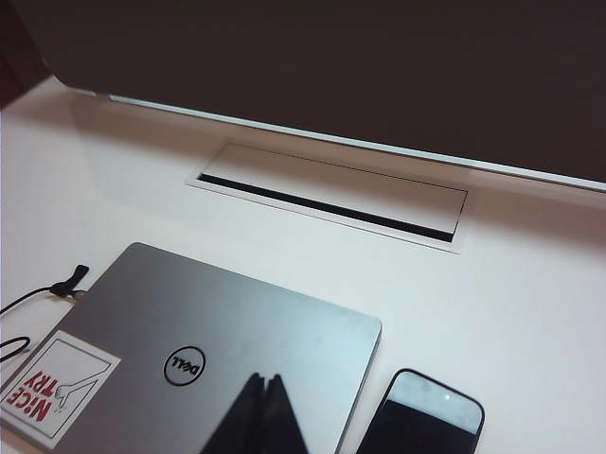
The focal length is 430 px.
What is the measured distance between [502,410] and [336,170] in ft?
1.195

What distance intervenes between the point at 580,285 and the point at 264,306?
32.8 centimetres

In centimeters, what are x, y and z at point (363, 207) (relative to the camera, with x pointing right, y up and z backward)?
(7.1, 2.3, -56.0)

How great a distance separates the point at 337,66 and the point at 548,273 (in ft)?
1.126

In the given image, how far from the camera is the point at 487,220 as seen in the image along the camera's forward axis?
0.521 metres

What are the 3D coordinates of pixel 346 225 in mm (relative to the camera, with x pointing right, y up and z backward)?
(47, 0, -542)

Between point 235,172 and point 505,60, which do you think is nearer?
point 505,60

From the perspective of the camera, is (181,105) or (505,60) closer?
(505,60)

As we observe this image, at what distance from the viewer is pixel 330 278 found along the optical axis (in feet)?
1.601

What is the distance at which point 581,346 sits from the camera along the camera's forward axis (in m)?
0.402

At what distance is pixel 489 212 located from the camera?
53.0 cm

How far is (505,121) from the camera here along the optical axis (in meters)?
0.503

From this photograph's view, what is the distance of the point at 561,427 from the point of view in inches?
14.05

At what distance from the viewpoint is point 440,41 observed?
462 mm

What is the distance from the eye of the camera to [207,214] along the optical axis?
0.586 meters

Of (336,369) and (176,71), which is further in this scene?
(176,71)

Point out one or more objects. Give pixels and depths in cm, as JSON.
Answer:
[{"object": "closed silver Dell laptop", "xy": [236, 331], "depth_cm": 43.3}, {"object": "black phone", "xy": [426, 416], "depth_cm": 36.9}]

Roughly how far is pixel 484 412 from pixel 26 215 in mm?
641
